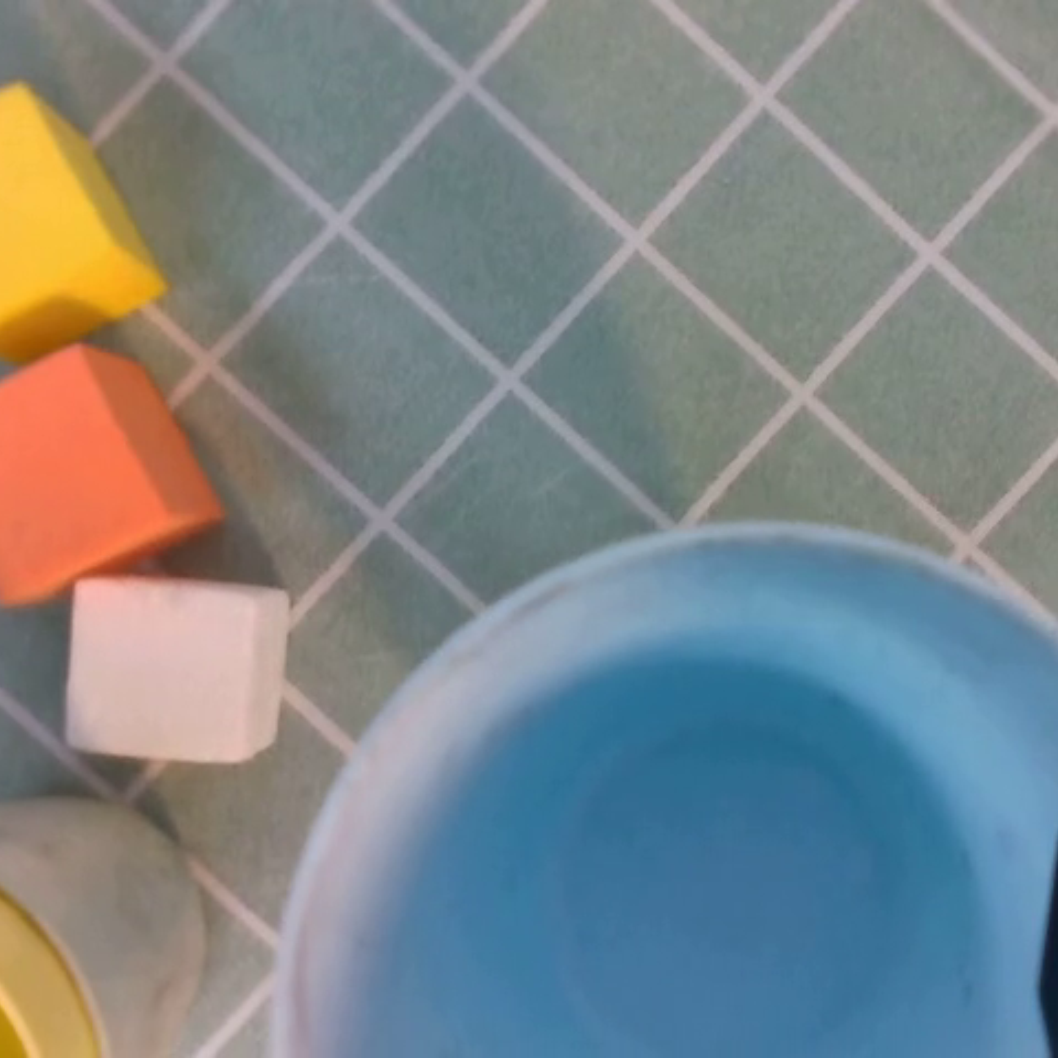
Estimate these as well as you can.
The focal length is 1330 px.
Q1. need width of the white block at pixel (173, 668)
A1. Maybe 40 mm.

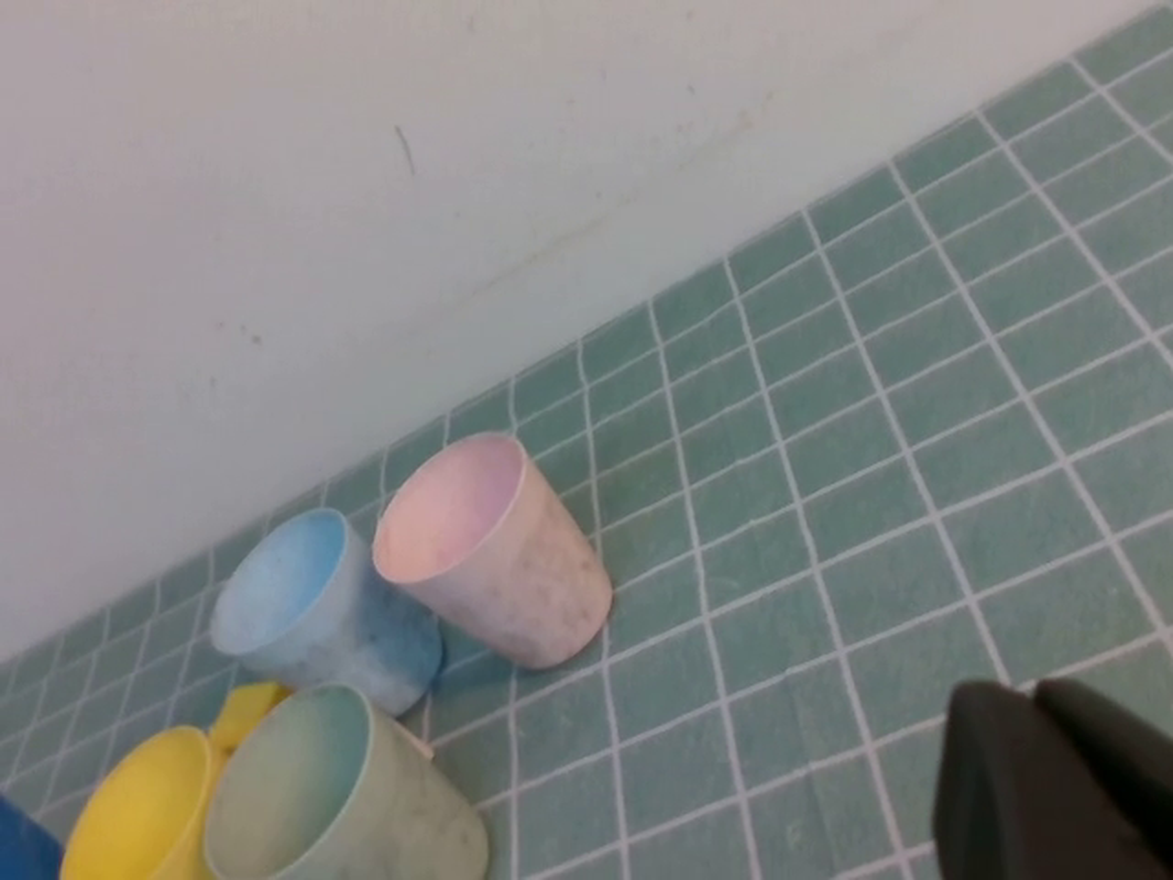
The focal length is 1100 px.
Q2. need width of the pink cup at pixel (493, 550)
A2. Maybe 65 mm.

